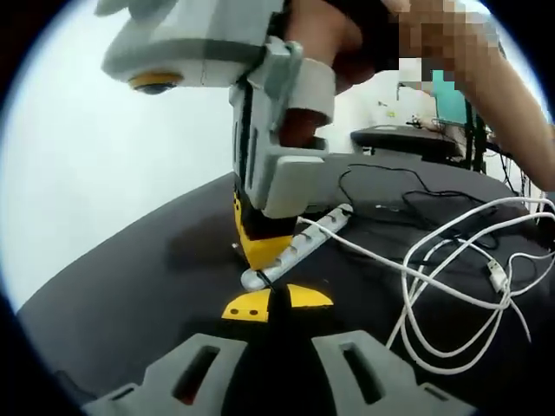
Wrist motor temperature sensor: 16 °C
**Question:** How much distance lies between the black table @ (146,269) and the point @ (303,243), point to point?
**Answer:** 164 mm

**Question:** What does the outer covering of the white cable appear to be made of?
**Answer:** It appears to be made of flexible plastic or rubber.

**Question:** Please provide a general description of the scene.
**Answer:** A white, black and yellow robotic device is positioned above a dark surface, with part of a gripper visible at the bottom of the view. Loose white and black cables lie on the right side of the surface. A plain white wall is visible on the left, and a cluttered area appears in the background on the right.

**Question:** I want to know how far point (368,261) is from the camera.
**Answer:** 127 mm

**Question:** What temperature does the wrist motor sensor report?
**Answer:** 16 °C

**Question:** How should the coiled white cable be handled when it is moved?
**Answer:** Gently, without snagging or pulling it.

